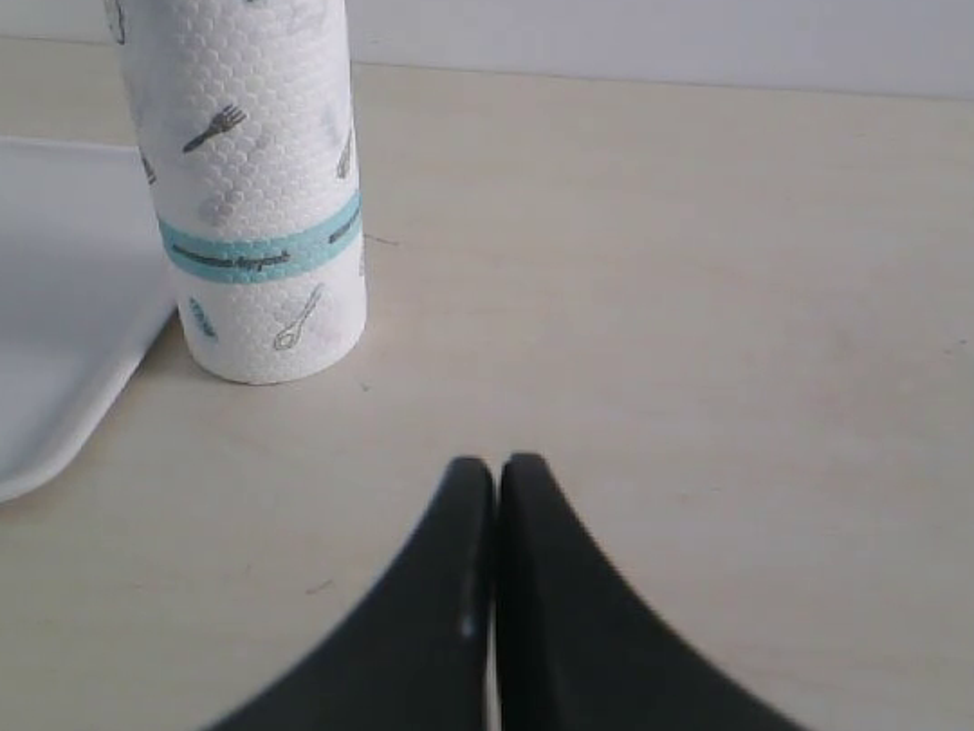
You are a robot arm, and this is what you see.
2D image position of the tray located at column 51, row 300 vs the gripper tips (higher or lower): higher
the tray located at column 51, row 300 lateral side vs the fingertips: left
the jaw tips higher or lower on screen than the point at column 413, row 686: higher
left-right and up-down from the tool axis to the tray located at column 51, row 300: 21 cm left, then 9 cm down
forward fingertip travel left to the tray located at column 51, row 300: 30 cm
